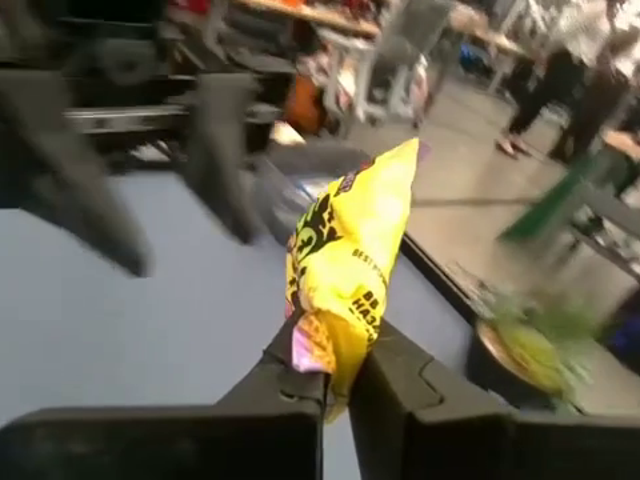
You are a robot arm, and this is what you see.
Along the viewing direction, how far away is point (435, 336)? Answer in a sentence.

Point (435, 336) appears at a camera distance of 19.7 inches.

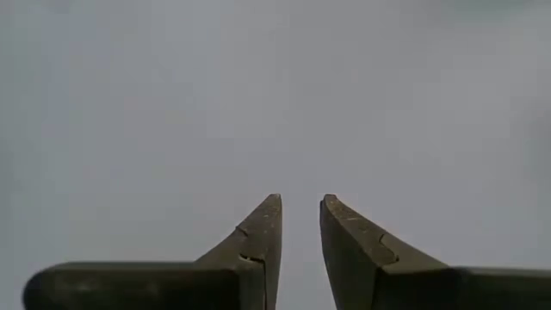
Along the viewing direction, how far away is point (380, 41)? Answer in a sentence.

Point (380, 41) appears at a camera distance of 12.7 inches.

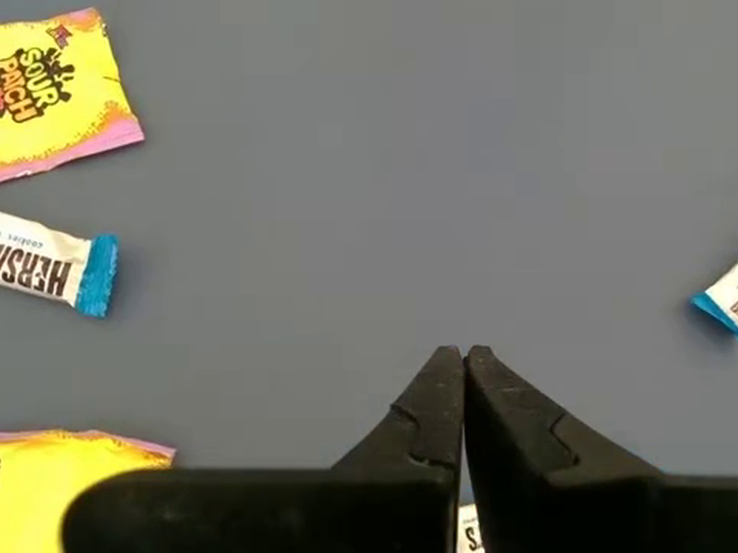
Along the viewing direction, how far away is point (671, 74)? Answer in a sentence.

Point (671, 74) appears at a camera distance of 11.4 inches.

